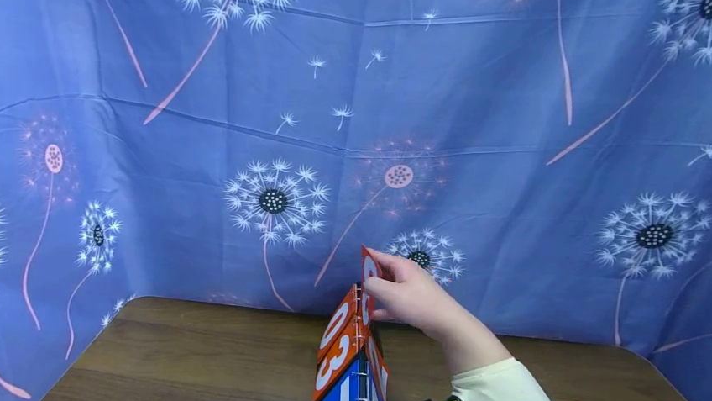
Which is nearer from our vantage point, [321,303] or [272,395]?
[272,395]

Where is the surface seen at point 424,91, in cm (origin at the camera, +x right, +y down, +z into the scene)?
(9.4, -17.3, 58.5)

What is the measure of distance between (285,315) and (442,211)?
398 millimetres

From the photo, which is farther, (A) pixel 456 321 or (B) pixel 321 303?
(B) pixel 321 303

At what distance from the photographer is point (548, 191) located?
67.7cm

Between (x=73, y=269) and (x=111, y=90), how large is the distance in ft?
1.042

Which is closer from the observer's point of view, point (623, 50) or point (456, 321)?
point (456, 321)

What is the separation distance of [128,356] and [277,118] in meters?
0.520

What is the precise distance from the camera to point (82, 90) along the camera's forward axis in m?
0.552

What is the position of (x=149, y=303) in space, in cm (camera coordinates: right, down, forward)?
(-44.0, 24.5, 77.0)

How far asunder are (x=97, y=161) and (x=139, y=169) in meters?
0.068

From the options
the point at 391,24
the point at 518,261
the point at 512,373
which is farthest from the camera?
the point at 518,261

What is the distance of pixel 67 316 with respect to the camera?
549 mm

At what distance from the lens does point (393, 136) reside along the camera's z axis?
1.973 feet

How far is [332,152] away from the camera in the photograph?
62.2cm

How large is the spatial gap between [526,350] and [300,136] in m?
0.609

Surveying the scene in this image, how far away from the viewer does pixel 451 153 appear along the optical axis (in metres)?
0.626

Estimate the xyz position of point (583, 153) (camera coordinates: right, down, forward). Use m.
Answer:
(0.338, -0.078, 0.657)

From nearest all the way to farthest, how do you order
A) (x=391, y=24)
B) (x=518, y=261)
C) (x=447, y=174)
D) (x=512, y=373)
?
1. (x=512, y=373)
2. (x=391, y=24)
3. (x=447, y=174)
4. (x=518, y=261)

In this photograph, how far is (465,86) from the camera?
1.932ft

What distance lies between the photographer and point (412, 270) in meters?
0.459

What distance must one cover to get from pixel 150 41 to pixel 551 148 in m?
0.620

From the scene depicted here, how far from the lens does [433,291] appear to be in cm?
43.3
